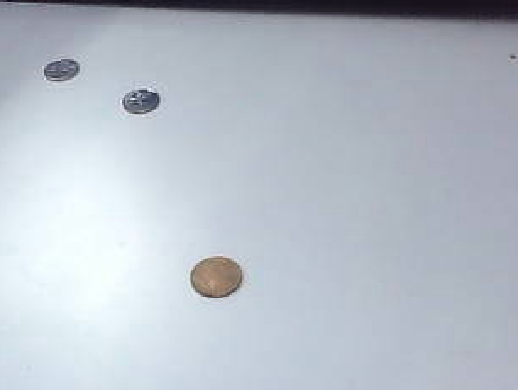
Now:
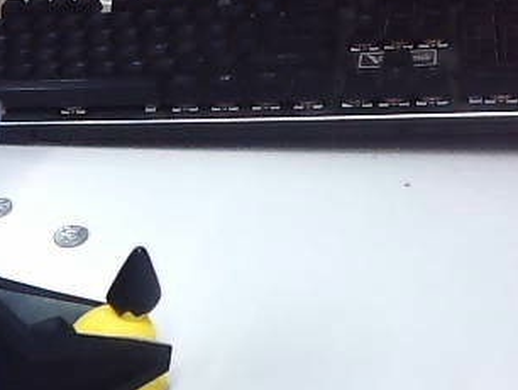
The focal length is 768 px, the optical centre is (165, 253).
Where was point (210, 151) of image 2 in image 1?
[292, 16]
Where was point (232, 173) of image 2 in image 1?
[316, 40]
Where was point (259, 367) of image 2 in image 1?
[342, 243]
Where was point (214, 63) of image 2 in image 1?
out of view
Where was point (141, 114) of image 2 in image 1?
out of view
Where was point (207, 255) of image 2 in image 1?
[287, 125]
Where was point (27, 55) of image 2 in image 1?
out of view
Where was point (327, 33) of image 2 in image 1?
out of view
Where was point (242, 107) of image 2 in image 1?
out of view
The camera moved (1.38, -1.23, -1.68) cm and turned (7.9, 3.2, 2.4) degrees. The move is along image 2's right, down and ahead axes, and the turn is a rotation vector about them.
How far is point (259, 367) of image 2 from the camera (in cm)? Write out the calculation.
In image 1: (342, 243)
Lens distortion: small
With the camera's turn undone = (342, 243) rotated by (-7.9, -3.2, -2.4) degrees = (300, 342)
Disparity in x = 300 − 259 = 41 px
Pixels from centre = 300 − 165 = 135 px
Depth = (focal length × move right − pixels from centre × move ahead) / disparity = (768 × 1.38 − 135 × (-1.68)) / 41 = (1059.84 − (-226.8)) / 41 = 1286.64 / 41 = 31.4 cm
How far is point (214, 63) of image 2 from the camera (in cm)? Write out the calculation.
In image 1: out of view, so can't triangulate
Depth by eye ≈ 44.9 cm
